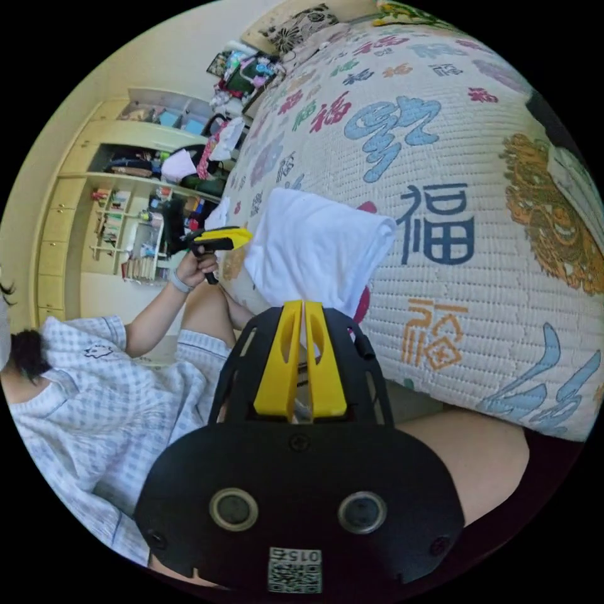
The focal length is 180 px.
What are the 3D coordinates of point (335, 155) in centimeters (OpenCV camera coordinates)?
(5.9, -24.7, 22.6)

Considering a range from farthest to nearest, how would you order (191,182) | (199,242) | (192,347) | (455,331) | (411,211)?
(191,182) → (192,347) → (199,242) → (411,211) → (455,331)

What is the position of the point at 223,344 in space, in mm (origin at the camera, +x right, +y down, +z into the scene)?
(-214, 111, 461)

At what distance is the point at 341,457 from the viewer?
0.040 meters

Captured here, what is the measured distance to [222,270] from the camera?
2.003ft

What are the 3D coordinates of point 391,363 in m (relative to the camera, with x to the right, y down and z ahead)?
(0.100, 0.064, 0.171)

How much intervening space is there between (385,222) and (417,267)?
0.060 meters

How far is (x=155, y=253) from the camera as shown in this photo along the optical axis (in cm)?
187.7

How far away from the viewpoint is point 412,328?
14.7cm

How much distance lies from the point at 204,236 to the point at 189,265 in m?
0.084

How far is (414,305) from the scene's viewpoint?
145 mm

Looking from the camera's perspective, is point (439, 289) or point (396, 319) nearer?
point (439, 289)

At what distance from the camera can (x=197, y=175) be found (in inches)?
51.46

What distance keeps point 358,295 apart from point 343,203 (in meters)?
0.133

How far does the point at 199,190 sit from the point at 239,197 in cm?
220.9

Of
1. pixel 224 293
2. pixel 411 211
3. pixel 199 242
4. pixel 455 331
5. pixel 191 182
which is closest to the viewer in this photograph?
pixel 455 331

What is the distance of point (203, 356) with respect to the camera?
41.9 centimetres

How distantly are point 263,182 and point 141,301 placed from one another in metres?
3.089

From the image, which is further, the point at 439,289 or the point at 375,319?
the point at 375,319

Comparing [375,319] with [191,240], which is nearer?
[375,319]

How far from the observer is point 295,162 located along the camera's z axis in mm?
312

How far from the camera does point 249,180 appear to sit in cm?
51.7

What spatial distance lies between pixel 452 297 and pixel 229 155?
65.86 inches
